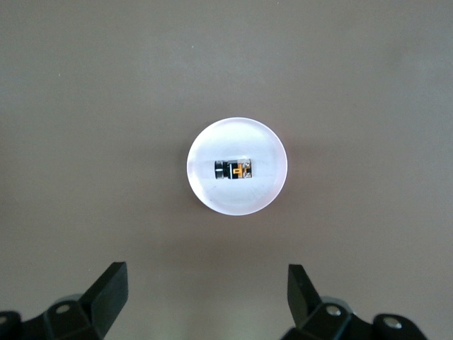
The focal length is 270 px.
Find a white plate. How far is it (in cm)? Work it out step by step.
Position in the image: (231, 138)
Edge pixels: (187, 166), (287, 166)
Size in pixels = 287 − 187 = 100 px
True size ≈ 18.5 cm
Depth = focal length × true size ÷ size in pixels = 270 × 18.5 ÷ 100 = 50.0 cm
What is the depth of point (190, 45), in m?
0.470
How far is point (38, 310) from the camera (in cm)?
59.5
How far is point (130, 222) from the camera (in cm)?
54.7
